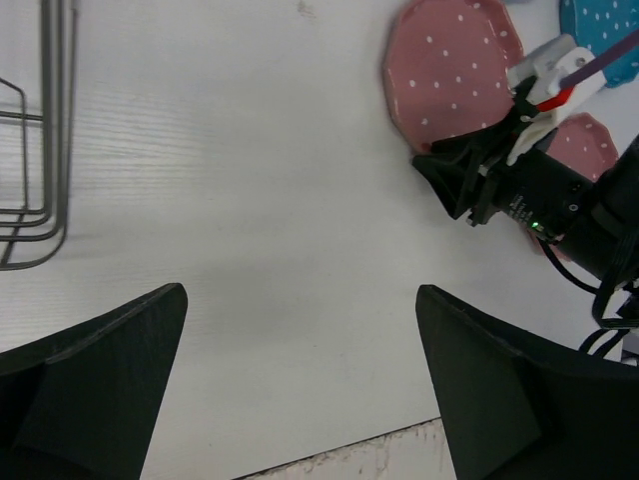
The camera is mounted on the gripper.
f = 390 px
the dish rack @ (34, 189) offset left or right of the fingertips (m; use signs: + is right)	-0.19
gripper advance to level with the pink plate @ (451, 52) (m)	0.34
the pink plate @ (451, 52) lateral side vs the fingertips	right
